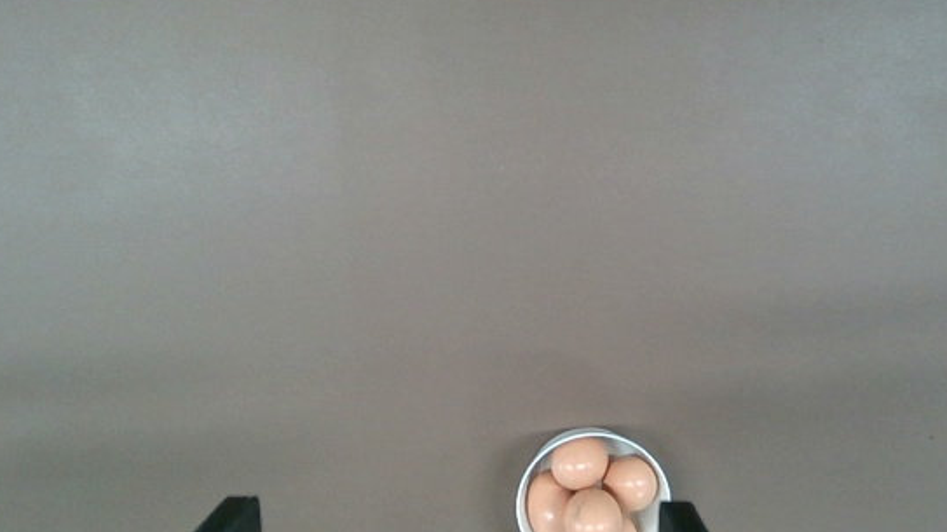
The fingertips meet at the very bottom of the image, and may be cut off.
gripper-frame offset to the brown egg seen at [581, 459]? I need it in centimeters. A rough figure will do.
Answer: Right by 7 centimeters, then down by 12 centimeters, then forward by 33 centimeters.
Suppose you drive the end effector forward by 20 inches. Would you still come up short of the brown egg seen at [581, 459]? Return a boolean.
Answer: False
